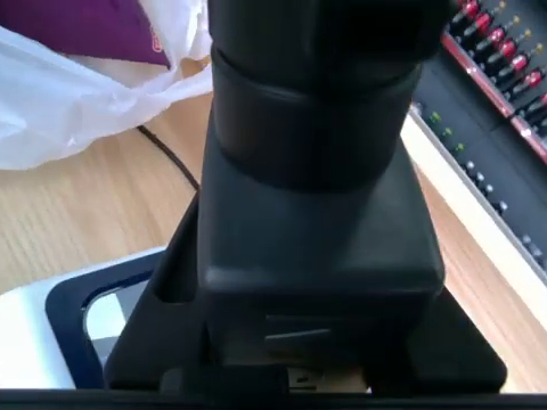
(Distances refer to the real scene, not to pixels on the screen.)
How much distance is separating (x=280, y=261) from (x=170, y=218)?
22.9 cm

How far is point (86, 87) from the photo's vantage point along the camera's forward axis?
211 mm

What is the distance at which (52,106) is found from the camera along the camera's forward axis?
20.6 centimetres

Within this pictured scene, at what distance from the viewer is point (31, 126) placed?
206 mm

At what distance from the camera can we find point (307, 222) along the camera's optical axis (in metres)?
0.065

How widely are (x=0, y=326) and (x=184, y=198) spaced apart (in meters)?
0.190

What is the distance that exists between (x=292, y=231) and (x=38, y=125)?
20.8 cm

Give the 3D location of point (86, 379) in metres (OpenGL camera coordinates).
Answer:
(-0.063, -0.058, -0.120)

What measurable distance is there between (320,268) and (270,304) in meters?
0.011

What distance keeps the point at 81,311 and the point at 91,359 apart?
0.059 ft

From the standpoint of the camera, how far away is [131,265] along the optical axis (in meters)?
0.157

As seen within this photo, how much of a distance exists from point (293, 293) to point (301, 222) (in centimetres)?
1.2

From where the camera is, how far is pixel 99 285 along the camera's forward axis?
14.4cm

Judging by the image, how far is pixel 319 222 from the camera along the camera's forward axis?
0.215ft

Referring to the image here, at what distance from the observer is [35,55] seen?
0.182 metres

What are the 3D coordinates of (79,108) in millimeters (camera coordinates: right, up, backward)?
(-119, 59, -221)

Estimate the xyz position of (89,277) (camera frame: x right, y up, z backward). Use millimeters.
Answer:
(-72, -29, -142)

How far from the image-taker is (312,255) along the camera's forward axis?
62 mm
